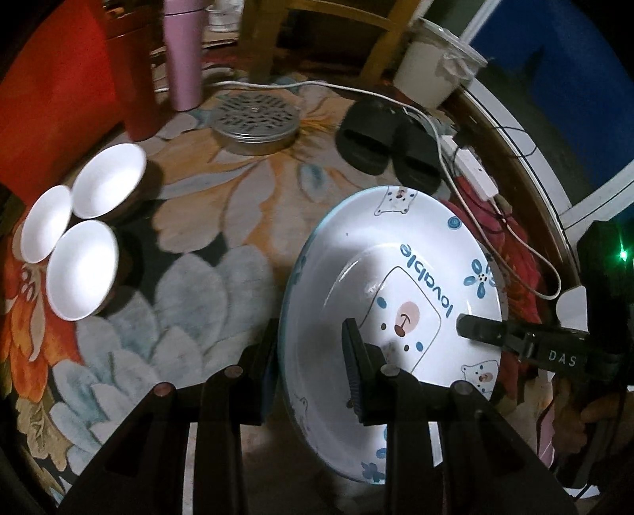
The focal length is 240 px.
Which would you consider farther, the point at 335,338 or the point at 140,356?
the point at 140,356

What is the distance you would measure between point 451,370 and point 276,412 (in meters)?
0.17

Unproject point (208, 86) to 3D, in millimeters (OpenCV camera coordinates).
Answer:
(-208, -344, 346)

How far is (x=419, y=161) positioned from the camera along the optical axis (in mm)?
363

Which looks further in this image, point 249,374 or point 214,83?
point 214,83

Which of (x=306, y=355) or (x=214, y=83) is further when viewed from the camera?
(x=214, y=83)

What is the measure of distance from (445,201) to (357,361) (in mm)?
417

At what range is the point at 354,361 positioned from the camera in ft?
0.29

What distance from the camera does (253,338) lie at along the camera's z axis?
23.5cm

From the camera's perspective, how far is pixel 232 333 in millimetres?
231

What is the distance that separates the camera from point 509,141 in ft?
1.55

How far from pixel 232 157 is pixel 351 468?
0.36 m

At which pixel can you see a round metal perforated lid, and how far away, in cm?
[255,119], 30.1 cm

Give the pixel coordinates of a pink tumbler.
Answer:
(182,56)

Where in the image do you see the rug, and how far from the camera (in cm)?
(213,285), 24.3 cm

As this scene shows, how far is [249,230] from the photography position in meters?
0.28

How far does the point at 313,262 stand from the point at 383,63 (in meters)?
0.58

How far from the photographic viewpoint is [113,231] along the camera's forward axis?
0.23 meters

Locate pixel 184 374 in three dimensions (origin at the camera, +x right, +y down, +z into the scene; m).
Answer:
(-0.133, 0.111, 0.202)

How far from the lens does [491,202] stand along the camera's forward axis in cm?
44.7
